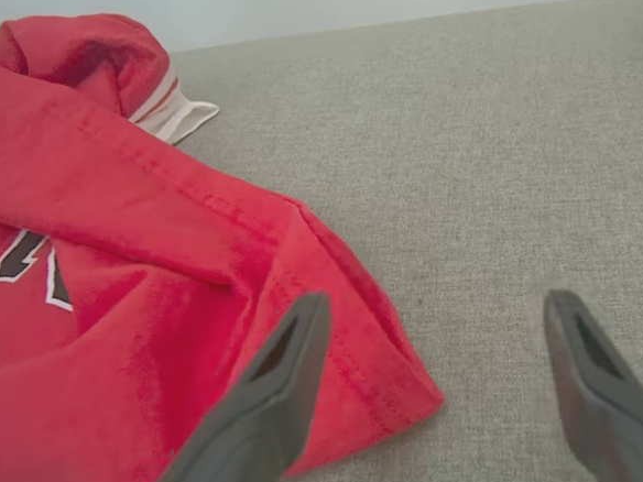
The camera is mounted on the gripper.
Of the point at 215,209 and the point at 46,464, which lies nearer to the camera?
The point at 46,464.
